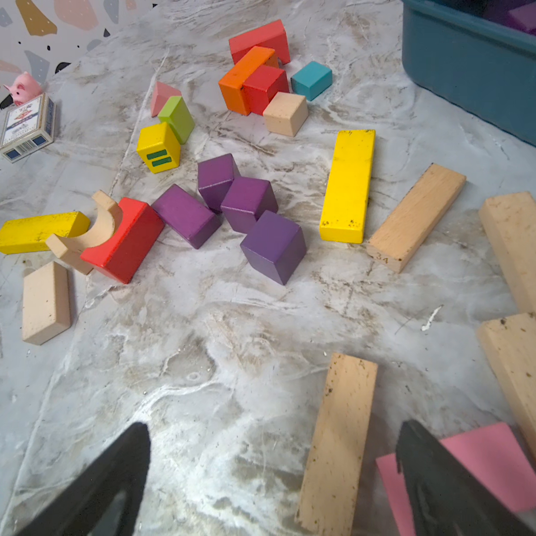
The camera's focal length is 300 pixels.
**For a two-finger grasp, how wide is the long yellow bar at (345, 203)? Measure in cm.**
Approximately 2.9 centimetres

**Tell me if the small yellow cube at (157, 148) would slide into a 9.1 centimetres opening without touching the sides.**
Yes

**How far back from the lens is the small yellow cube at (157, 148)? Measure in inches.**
Approximately 10.8 inches

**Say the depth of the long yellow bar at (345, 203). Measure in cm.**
Approximately 20.8 centimetres

